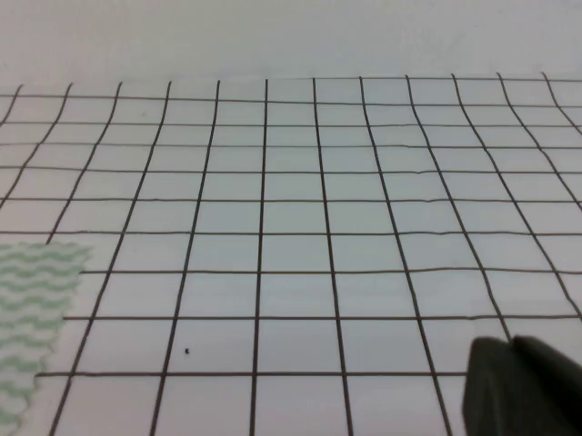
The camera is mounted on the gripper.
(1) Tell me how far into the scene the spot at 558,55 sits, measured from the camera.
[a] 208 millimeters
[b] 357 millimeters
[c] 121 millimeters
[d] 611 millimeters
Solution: [d] 611 millimeters
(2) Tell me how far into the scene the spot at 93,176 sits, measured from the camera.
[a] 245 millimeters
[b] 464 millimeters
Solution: [b] 464 millimeters
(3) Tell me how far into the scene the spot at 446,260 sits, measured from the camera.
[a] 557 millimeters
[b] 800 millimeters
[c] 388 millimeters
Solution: [c] 388 millimeters
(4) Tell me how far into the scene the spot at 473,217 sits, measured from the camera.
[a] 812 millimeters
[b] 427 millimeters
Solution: [b] 427 millimeters
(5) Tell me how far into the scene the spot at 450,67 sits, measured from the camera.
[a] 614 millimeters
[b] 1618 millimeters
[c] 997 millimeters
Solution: [a] 614 millimeters
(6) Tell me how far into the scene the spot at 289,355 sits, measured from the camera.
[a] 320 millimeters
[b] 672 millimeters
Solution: [a] 320 millimeters
